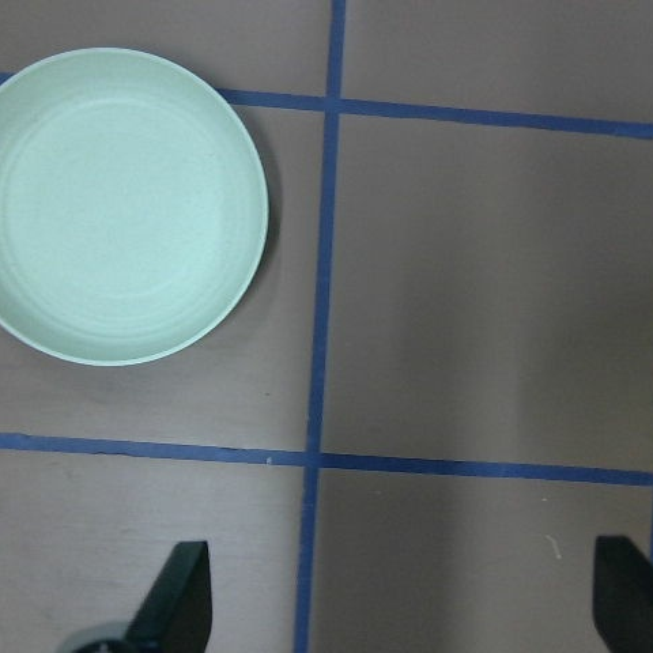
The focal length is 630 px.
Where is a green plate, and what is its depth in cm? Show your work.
Location: (108, 189)
Edge pixels: (106, 49), (106, 365)
Size in the image = 365 - 49 = 316 px
Real size: about 19.9 cm
Depth = focal length * real size / size in the image = 630 * 19.9 / 316 = 39.7 cm
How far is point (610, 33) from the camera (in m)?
0.430
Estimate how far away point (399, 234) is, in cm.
42.8
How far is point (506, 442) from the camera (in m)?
0.433
